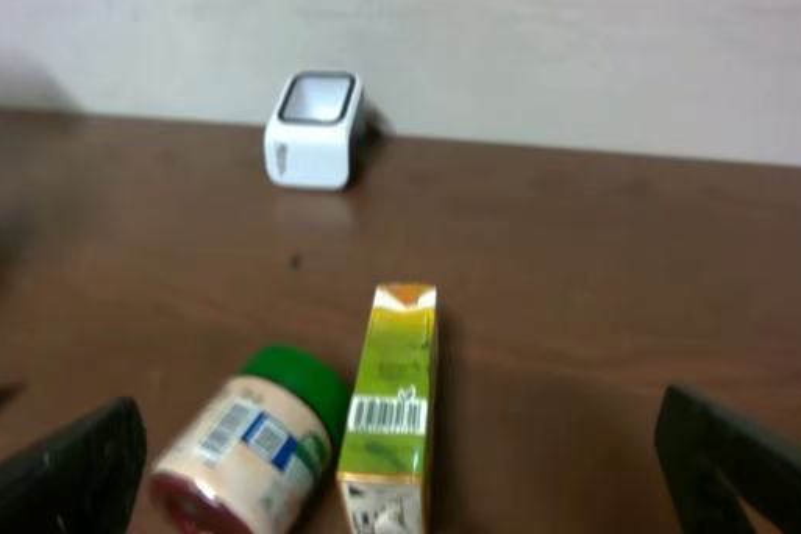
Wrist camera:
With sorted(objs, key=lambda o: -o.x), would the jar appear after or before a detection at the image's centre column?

after

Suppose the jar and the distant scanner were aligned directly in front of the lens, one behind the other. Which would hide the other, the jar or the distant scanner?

the jar

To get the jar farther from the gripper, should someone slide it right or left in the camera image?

left

